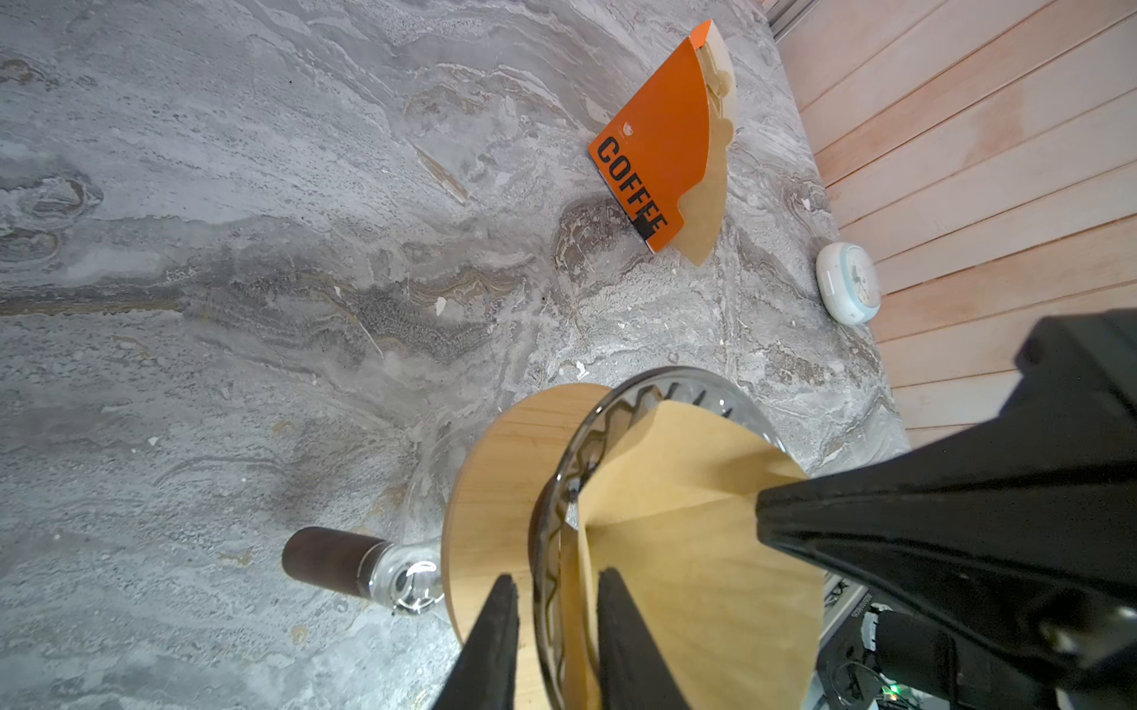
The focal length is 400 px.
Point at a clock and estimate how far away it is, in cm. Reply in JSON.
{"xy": [847, 283], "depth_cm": 51.0}
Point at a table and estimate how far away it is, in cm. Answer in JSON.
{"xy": [246, 308], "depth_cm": 22.3}
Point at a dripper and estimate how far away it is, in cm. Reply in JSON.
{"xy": [557, 491], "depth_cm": 9.9}
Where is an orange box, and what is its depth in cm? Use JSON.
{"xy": [652, 154], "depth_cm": 33.8}
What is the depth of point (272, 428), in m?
0.218
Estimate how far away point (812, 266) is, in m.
0.542
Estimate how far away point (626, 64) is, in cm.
42.8
